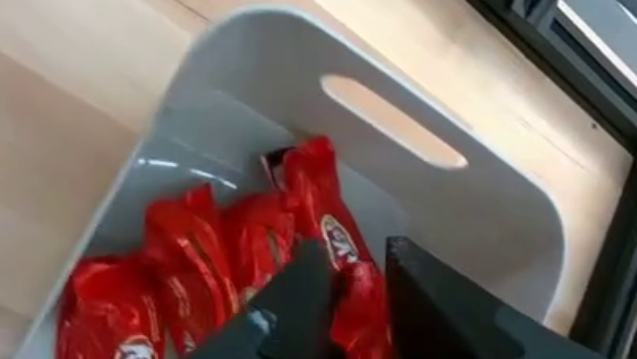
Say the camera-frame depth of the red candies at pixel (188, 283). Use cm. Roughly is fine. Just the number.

18

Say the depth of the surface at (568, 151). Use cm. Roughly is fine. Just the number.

28

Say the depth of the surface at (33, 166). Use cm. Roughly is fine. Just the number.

18

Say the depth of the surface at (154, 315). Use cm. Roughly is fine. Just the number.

18

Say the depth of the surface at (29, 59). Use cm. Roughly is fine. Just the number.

18

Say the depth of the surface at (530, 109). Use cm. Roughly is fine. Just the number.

27

